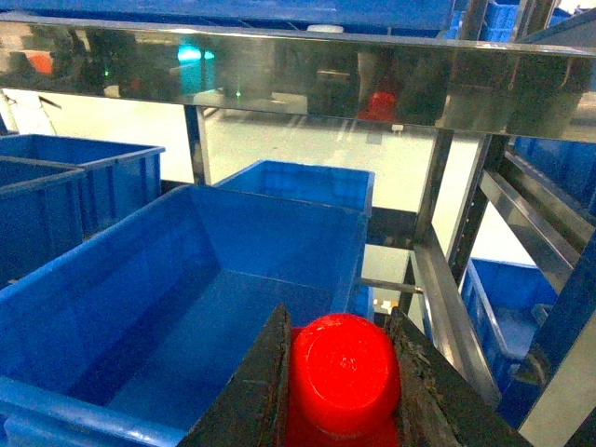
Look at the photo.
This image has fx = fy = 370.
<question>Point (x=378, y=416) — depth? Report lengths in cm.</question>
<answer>It's 7.8 centimeters away.</answer>
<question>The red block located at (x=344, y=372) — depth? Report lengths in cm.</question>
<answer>It's 8.1 centimeters away.</answer>
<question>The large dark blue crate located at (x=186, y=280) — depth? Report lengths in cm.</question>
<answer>It's 67.5 centimeters away.</answer>
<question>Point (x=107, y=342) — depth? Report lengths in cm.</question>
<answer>It's 50.8 centimeters away.</answer>
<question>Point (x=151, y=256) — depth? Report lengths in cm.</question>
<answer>It's 57.9 centimeters away.</answer>
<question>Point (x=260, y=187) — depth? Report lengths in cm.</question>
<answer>It's 102.8 centimeters away.</answer>
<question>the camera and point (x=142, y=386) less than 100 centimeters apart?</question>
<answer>yep</answer>
